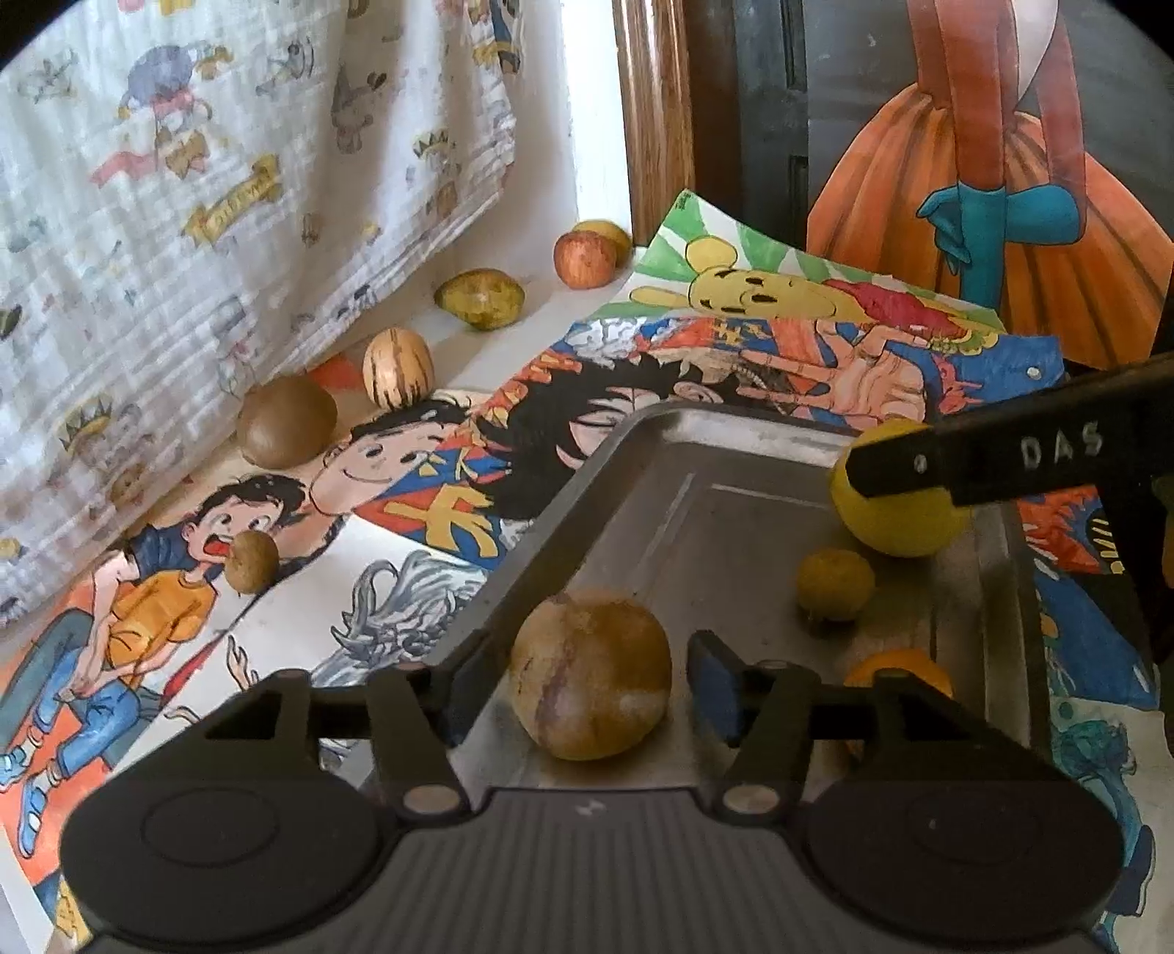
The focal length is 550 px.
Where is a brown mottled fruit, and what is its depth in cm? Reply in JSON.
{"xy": [591, 674], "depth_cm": 12.7}
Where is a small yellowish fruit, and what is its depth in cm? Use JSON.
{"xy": [837, 583], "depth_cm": 17.5}
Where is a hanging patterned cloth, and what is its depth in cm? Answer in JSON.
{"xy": [219, 183], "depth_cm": 20.4}
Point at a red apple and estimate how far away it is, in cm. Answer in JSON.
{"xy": [585, 257], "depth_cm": 48.1}
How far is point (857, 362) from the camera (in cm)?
31.5
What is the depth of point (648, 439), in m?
0.28
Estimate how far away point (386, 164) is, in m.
0.32
